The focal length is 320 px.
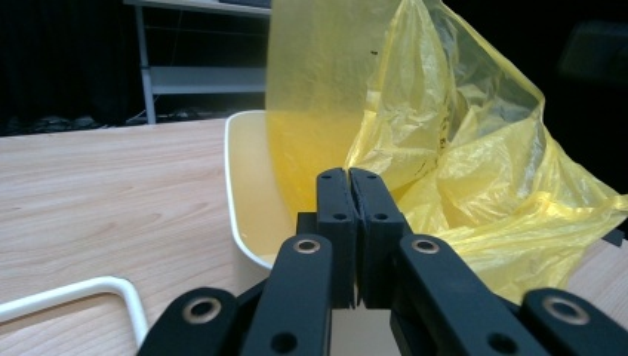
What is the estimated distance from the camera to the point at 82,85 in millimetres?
1708

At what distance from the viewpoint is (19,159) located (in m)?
0.38

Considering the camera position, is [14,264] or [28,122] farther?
[28,122]

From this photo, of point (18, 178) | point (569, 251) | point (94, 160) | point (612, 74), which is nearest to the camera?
point (569, 251)

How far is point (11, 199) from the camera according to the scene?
32.3 cm

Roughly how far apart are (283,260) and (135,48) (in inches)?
75.24

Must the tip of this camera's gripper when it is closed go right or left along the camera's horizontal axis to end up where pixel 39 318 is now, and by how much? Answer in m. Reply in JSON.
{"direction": "left", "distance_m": 0.205}

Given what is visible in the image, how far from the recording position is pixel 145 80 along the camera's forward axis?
1.63m

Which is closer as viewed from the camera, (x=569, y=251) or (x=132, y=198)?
(x=569, y=251)

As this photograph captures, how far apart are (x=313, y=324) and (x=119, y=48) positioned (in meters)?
2.04

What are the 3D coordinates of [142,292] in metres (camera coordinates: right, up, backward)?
(-0.138, -0.091, -0.256)

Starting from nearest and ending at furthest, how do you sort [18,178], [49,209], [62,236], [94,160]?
[62,236]
[49,209]
[18,178]
[94,160]

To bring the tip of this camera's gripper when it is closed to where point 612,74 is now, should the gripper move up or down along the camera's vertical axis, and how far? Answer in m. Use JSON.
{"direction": "up", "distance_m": 0.058}

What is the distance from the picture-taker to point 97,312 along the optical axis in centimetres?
23.6

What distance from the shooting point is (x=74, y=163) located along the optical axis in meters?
0.39

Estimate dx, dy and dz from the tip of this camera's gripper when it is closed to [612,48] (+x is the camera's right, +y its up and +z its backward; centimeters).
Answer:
(13.4, 7.1, -4.1)

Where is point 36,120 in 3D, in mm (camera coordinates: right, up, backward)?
(-1493, 311, -1710)

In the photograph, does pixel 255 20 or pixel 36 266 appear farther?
pixel 255 20

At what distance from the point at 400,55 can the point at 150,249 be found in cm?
26.7

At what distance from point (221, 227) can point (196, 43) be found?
6.044 ft

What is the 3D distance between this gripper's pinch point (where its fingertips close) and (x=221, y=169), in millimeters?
346

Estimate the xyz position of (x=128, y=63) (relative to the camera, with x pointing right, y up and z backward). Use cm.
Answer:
(-99.8, 61.9, -170.8)

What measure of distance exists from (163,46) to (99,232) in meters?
1.82

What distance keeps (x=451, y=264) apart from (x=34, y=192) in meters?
0.42

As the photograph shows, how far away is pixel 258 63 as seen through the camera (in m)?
2.04

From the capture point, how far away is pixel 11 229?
29.2 cm

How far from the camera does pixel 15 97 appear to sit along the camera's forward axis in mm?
1615
